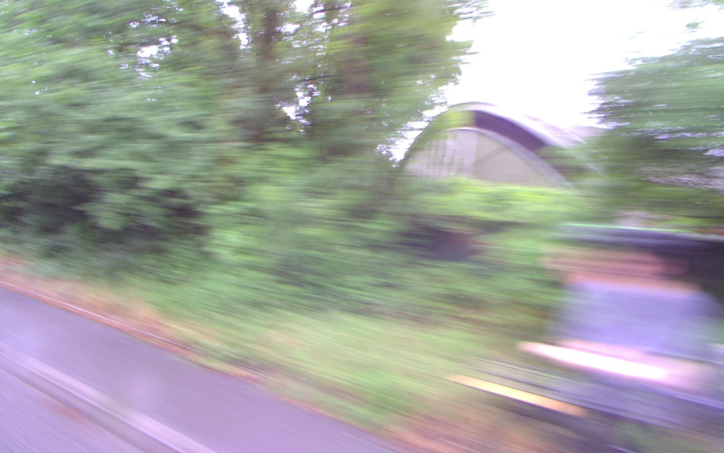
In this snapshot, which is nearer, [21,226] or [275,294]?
[275,294]

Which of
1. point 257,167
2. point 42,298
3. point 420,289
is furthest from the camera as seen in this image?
point 257,167

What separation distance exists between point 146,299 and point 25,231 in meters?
4.83

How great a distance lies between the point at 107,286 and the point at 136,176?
1.52 metres

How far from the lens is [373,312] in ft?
17.2

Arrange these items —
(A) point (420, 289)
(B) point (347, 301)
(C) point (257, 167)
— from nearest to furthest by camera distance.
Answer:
1. (B) point (347, 301)
2. (A) point (420, 289)
3. (C) point (257, 167)

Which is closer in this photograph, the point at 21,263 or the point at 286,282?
the point at 286,282

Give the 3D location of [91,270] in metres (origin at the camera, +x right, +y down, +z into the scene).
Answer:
(-4.45, 0.71, 7.49)

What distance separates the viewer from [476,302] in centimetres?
568

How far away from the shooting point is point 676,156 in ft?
14.4

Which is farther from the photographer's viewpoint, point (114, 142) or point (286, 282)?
point (114, 142)

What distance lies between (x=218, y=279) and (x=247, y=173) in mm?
1847

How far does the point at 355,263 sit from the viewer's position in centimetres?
573

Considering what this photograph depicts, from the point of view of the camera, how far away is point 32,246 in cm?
897

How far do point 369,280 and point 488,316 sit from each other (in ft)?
5.14

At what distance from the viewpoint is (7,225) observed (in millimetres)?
10305

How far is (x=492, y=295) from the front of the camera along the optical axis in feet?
17.7

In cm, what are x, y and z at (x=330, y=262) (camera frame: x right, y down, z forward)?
(-40, 45, 563)

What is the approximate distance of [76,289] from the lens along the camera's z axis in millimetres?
7039

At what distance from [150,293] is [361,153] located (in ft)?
13.3

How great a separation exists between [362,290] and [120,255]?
14.0 ft

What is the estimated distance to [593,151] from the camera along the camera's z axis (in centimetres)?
409

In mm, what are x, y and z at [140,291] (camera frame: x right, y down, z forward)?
(-3075, 881, 6258)
